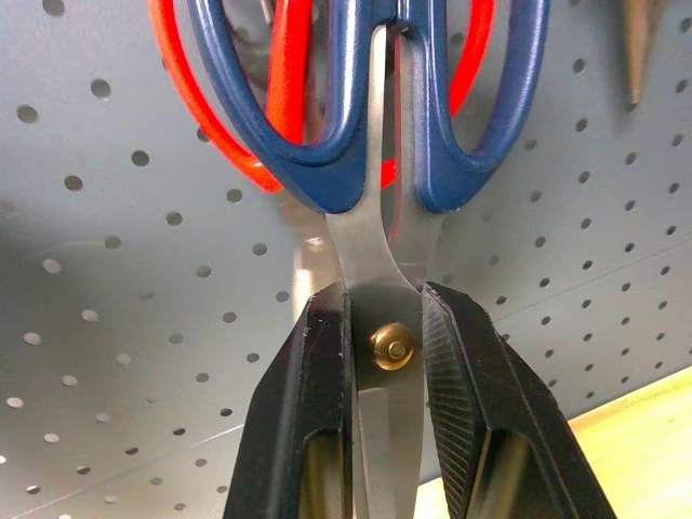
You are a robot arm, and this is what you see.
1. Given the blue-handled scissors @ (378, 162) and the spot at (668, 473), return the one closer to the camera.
That's the blue-handled scissors @ (378, 162).
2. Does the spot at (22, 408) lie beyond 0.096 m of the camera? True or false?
True.
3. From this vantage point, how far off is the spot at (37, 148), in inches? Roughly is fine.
About 5 in from the camera.
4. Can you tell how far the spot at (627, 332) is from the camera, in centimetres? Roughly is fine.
Somewhere near 24 cm.
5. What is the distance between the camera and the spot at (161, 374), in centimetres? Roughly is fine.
Roughly 19 cm from the viewpoint.
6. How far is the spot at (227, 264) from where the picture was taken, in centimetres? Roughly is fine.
It's 17 cm away.
